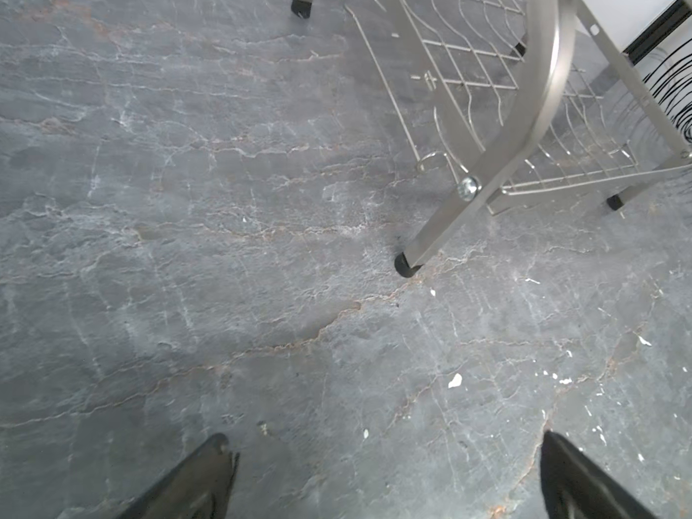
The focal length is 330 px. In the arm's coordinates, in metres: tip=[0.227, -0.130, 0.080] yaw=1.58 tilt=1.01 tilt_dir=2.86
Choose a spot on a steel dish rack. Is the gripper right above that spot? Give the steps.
Steel dish rack: pixel (537, 135)
Where the gripper would land: (315, 448)
Error right in the picture ~ 0.049 m
Error up in the picture ~ 0.102 m
Picture right, in the arm's axes = (cos(yaw), sin(yaw)) = (cos(1.58), sin(1.58)) = (-0.009, 1.000)
Picture up, in the arm's axes = (-sin(yaw), cos(yaw)) = (-1.000, -0.009)
Move = error right * picture right + error up * picture up = 0.049 * (-0.009, 1.000) + 0.102 * (-1.000, -0.009) = (-0.102, 0.048) m
New position = tip + move = (0.227, -0.130) + (-0.102, 0.048) = (0.125, -0.082) m
Length of the move = sqrt((-0.102)**2 + 0.048**2) = 0.113 m
Lined up (within 0.02 m)? 0.113 >= 0.02, so no
